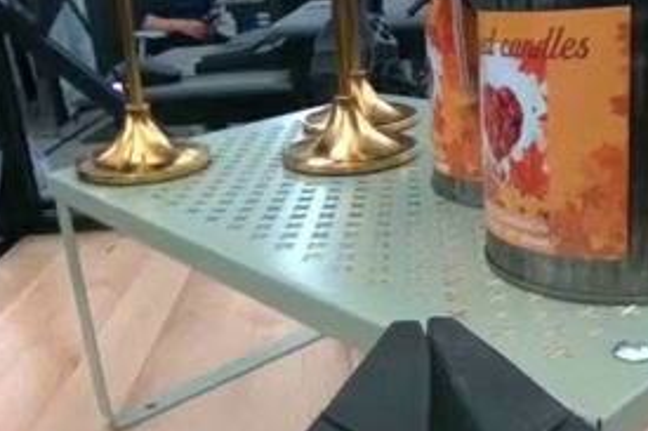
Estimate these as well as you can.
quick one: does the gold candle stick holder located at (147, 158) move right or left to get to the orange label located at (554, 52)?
Right
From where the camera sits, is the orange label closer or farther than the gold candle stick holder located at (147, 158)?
Closer
